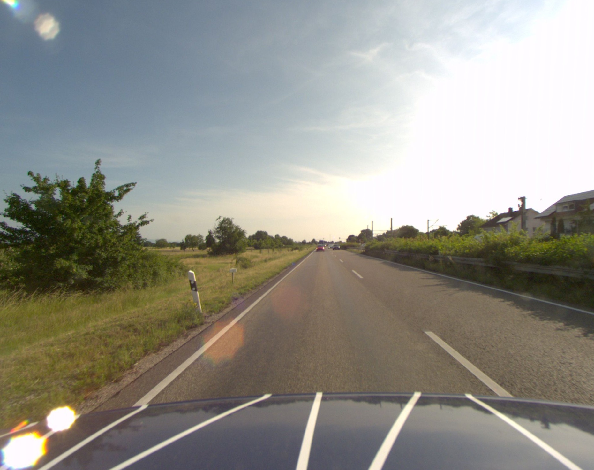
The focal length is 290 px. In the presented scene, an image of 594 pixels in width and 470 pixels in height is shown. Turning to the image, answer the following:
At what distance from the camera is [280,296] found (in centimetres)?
955

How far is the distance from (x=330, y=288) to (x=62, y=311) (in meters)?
9.97

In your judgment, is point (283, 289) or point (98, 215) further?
point (98, 215)

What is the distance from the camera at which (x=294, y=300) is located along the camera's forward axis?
8753 millimetres

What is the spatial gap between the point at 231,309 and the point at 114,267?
935cm

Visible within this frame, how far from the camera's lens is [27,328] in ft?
28.0

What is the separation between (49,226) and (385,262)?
67.1 ft

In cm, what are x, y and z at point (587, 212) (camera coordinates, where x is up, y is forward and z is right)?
(315, 3809, 4136)

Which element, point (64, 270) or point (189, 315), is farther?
point (64, 270)

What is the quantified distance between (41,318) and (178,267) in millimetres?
11288

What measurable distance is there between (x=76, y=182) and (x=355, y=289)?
12.6 metres

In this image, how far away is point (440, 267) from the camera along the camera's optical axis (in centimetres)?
1416

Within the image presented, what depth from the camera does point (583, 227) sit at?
37797 millimetres

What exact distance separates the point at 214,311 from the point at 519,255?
31.9 ft

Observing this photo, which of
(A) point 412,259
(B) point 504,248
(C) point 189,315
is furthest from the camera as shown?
(A) point 412,259

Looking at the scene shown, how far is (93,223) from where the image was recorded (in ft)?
45.5

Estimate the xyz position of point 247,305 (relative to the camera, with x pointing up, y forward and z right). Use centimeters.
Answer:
(-203, 831, -134)

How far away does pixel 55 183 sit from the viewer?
13.6 m

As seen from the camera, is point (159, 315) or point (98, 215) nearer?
point (159, 315)

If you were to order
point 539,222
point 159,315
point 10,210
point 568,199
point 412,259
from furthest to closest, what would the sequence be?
1. point 539,222
2. point 568,199
3. point 412,259
4. point 10,210
5. point 159,315

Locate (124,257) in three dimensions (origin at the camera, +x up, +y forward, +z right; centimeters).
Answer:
(-111, 1471, -817)

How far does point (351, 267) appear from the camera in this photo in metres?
19.4

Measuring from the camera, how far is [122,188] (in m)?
14.7
